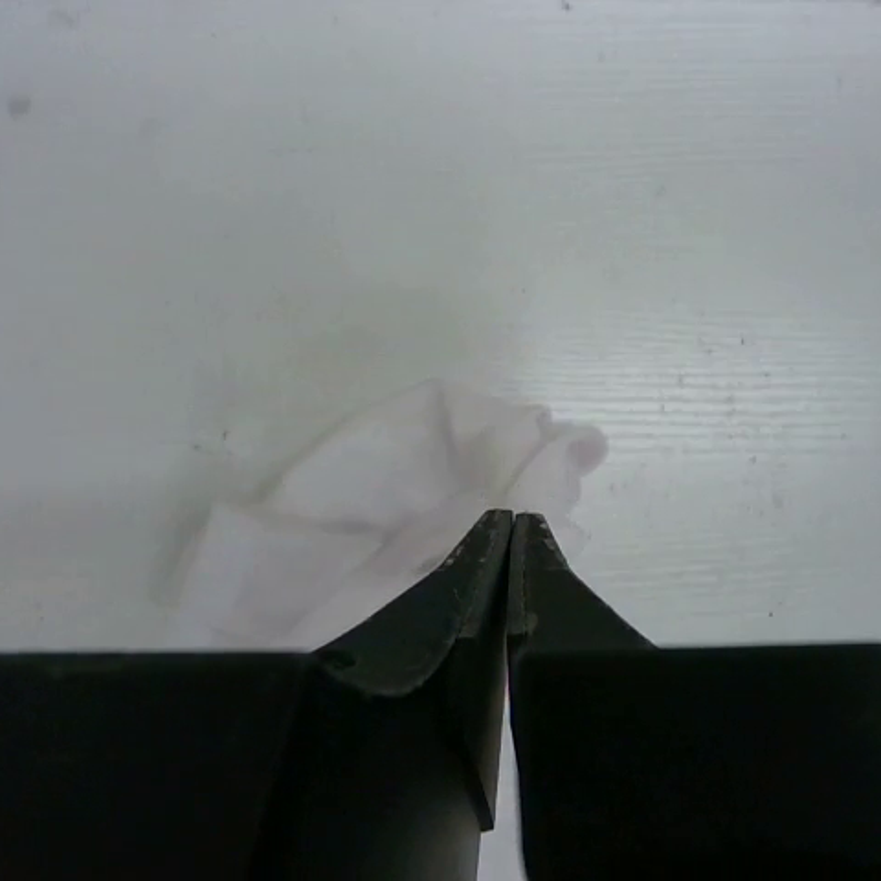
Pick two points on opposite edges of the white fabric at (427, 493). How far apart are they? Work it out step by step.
Real size ≈ 16.9 cm
Endpoints: (183, 583), (599, 431)
Size in the image = √((599 - 183)² + (583 - 431)²) = 443 px
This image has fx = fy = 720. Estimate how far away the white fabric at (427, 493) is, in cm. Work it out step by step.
Depth = focal length · real size / size in the image = 720 · 16.9 / 443 = 27.5 cm
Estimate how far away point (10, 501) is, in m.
0.264
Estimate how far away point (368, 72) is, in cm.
27.9
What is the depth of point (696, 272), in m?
0.290
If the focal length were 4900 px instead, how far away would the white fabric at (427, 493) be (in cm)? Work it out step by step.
Depth = focal length · real size / size in the image = 4900 · 16.9 / 443 = 186.9 cm
